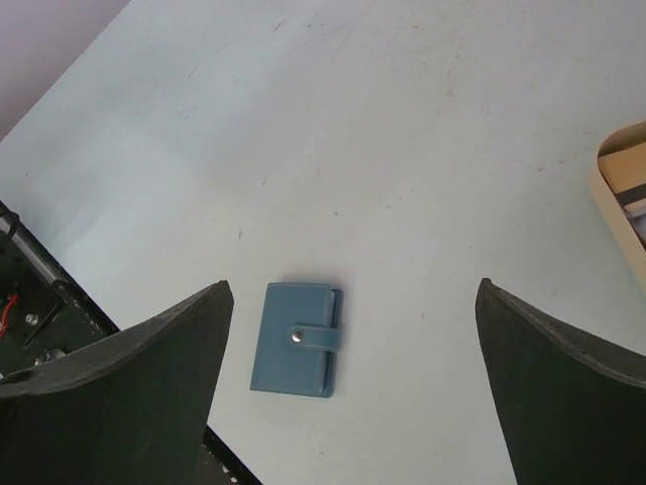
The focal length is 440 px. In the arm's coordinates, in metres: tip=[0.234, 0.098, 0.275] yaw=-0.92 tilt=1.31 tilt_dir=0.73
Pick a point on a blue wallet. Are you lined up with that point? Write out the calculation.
Blue wallet: pixel (298, 333)
Where the gripper would land if lowered straight down: (434, 376)
Gap right in the image ≈ -0.121 m
Gap up in the image ≈ 0.039 m
Image right, in the arm's axes = (cos(yaw), sin(yaw)) = (cos(-0.92), sin(-0.92)) = (0.606, -0.796)
Image up, in the arm's axes = (-sin(yaw), cos(yaw)) = (0.796, 0.606)
Move = gap right × image right + gap up × image up = -0.121 × (0.606, -0.796) + 0.039 × (0.796, 0.606) = (-0.042, 0.120) m
Goal = tip + move = (0.234, 0.098) + (-0.042, 0.120) = (0.192, 0.218) m
Length of the move = √((-0.042)² + 0.120²) = 0.127 m
Lined up (within 0.02 m)? 0.127 ≥ 0.02, so no
